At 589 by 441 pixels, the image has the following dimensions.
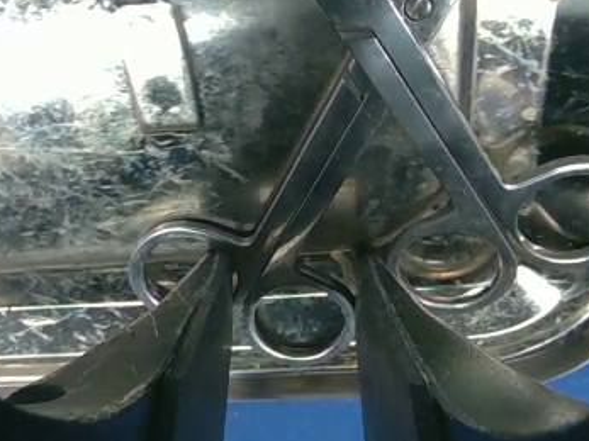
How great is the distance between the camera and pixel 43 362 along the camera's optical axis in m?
0.169

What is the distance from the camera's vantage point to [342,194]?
135 mm

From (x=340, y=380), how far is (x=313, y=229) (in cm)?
4.5

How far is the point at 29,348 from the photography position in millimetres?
167

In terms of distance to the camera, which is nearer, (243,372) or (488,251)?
(488,251)

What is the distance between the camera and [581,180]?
128mm

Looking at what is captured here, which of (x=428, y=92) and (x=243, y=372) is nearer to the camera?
(x=428, y=92)

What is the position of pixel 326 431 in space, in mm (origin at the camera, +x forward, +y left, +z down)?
(182, -9, 57)

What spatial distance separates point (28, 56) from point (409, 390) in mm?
90

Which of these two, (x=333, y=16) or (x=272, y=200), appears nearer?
(x=333, y=16)

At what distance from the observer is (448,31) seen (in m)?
0.112

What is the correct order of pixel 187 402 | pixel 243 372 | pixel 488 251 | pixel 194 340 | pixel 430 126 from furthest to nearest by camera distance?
pixel 243 372, pixel 488 251, pixel 430 126, pixel 194 340, pixel 187 402

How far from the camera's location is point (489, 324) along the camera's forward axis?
0.151m

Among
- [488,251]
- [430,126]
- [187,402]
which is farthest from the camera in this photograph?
[488,251]

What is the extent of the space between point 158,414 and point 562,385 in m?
0.130

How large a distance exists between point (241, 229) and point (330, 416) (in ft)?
0.215

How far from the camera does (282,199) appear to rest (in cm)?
13.2

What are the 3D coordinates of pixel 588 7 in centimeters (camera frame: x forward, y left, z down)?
(10.8, -4.9, -3.5)

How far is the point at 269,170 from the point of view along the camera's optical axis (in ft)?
0.430

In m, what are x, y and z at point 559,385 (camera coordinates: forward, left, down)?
(0.165, -0.065, 0.041)

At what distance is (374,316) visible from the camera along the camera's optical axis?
0.105 m

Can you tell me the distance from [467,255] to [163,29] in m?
0.077

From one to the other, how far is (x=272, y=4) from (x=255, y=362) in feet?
0.291
